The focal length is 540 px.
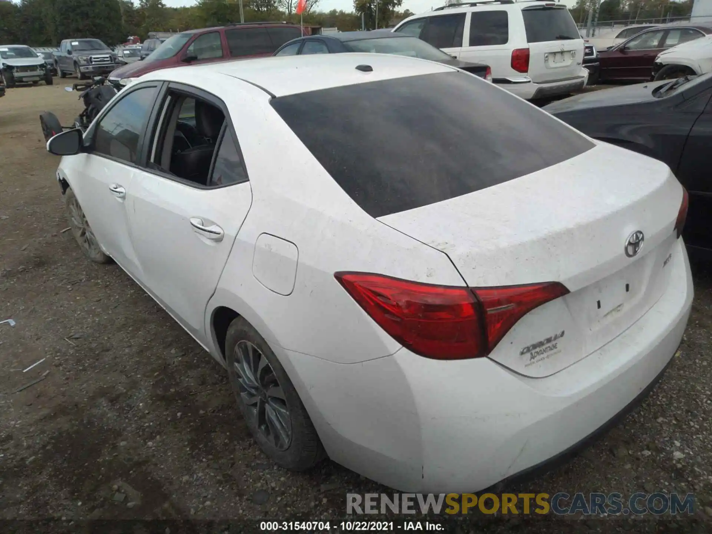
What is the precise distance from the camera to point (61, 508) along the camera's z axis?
2.25 meters

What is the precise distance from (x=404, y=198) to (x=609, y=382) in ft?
2.98

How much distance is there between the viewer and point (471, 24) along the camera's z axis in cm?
924

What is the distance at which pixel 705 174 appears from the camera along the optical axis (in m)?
3.22

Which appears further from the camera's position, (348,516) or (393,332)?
(348,516)

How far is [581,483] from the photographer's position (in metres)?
2.20

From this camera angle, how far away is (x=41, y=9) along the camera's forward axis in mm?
48031

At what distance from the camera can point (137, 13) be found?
6175cm

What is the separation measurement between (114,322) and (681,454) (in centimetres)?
338

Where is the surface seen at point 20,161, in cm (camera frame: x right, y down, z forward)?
(-546, -173, 876)

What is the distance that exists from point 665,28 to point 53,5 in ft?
160

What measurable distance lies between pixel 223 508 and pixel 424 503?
2.68 ft

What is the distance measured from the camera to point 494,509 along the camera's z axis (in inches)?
83.7

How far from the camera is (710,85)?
11.2 feet

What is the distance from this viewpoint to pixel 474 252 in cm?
157

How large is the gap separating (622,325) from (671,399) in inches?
40.4

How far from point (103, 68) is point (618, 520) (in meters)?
24.7

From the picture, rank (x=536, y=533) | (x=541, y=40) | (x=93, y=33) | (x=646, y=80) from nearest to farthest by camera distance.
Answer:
1. (x=536, y=533)
2. (x=541, y=40)
3. (x=646, y=80)
4. (x=93, y=33)

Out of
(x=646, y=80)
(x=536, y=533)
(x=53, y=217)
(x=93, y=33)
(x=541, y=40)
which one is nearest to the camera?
(x=536, y=533)

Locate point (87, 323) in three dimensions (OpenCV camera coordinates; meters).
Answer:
(-1.85, 0.39, 3.70)

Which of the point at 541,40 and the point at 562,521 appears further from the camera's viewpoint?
the point at 541,40

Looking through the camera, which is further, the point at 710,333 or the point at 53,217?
the point at 53,217

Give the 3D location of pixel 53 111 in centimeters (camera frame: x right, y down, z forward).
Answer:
(-769, -394, 1364)
